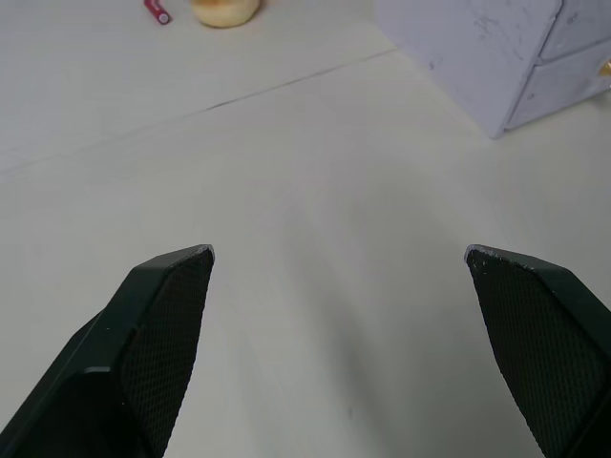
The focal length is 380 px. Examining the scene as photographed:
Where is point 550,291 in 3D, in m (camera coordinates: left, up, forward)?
(-0.046, -0.012, 0.068)

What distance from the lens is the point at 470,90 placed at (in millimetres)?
286

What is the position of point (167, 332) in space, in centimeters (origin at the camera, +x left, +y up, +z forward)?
(2.5, -2.0, 7.0)

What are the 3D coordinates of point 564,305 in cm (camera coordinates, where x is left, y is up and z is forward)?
(-4.6, -1.4, 6.5)

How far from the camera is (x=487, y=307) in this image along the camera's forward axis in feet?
0.30

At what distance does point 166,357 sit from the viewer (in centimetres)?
6.9

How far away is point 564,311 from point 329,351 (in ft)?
0.53

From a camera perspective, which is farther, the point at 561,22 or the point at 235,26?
the point at 235,26

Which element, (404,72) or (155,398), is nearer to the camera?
(155,398)

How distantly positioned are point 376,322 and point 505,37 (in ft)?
0.65

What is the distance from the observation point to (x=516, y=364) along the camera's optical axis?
0.253ft

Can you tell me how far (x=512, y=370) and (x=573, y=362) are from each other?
19mm

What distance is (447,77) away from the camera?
0.31 metres

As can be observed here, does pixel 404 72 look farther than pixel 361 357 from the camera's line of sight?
Yes

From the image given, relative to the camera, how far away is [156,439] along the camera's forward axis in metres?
0.07

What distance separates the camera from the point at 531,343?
7.3cm

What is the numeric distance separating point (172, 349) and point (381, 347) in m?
0.16

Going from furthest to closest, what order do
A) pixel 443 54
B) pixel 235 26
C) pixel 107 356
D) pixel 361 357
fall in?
pixel 235 26 > pixel 443 54 > pixel 361 357 > pixel 107 356

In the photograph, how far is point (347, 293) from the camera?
230mm

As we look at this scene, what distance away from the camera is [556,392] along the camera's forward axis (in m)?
0.07

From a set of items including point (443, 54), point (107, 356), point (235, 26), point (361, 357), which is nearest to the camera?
point (107, 356)

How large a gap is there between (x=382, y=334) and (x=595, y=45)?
0.23 m

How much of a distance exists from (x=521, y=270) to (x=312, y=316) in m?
0.16
